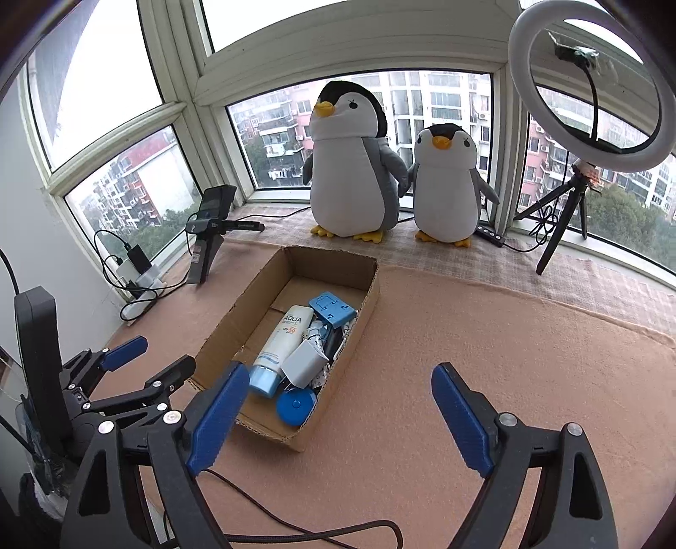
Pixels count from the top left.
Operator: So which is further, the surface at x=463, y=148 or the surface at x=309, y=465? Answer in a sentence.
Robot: Of the pair the surface at x=463, y=148 and the surface at x=309, y=465, the one farther out is the surface at x=463, y=148.
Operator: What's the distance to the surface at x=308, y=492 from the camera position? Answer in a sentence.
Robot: In camera coordinates, the surface at x=308, y=492 has a depth of 220 millimeters.
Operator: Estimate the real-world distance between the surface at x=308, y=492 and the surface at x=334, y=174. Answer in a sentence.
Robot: The distance separating the surface at x=308, y=492 and the surface at x=334, y=174 is roughly 469 millimeters.
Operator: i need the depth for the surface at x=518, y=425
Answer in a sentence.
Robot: Along the camera's viewing axis, the surface at x=518, y=425 is 63 millimeters out.
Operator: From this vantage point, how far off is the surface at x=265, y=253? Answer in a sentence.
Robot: Relative to the camera, the surface at x=265, y=253 sits at a depth of 522 millimeters.
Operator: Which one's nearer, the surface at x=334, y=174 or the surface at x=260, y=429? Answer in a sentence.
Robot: Of the surface at x=260, y=429 and the surface at x=334, y=174, the one nearer the lens is the surface at x=260, y=429.
